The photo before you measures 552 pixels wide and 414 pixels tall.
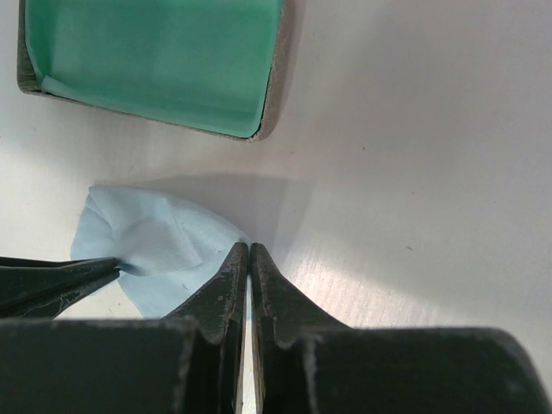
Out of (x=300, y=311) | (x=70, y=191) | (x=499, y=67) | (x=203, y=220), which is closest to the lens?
(x=300, y=311)

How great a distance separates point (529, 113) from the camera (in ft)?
0.449

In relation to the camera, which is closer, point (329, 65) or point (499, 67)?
point (499, 67)

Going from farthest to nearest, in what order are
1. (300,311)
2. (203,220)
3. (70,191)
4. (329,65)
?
(70,191) > (203,220) > (329,65) > (300,311)

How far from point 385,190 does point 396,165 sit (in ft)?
0.037

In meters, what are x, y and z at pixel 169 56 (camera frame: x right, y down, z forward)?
(-0.054, -0.077, 0.185)

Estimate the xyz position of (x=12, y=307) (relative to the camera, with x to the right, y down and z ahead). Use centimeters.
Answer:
(-10.1, 3.9, 13.5)

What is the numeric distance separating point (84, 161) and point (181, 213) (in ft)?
0.273

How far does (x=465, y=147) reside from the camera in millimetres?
146

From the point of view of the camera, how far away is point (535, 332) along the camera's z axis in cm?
14.7

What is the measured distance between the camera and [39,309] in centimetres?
14.7

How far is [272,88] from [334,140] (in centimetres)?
3.6

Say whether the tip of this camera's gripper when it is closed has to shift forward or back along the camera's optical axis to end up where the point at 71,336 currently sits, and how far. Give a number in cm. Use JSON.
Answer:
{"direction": "back", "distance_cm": 11.7}

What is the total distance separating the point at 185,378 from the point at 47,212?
0.257 m

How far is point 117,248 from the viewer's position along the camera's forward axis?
20.9 centimetres

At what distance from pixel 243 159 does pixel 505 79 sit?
110 mm

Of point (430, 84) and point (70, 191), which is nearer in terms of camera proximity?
point (430, 84)

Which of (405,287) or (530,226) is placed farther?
(405,287)

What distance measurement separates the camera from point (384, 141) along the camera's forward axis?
0.156m

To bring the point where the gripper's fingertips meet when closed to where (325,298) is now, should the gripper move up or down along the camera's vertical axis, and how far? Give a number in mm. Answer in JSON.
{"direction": "down", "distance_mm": 26}

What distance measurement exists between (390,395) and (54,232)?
26.4cm

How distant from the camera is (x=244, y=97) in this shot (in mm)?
174

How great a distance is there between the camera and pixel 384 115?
0.507 ft

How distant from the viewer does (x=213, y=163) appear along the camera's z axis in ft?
0.616

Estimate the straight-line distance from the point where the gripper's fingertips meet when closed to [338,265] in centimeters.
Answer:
4.7

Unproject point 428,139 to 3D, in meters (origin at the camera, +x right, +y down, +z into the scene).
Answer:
(0.060, -0.027, 0.150)

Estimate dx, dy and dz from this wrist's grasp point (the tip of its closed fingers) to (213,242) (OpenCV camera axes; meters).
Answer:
(-0.020, 0.000, 0.033)
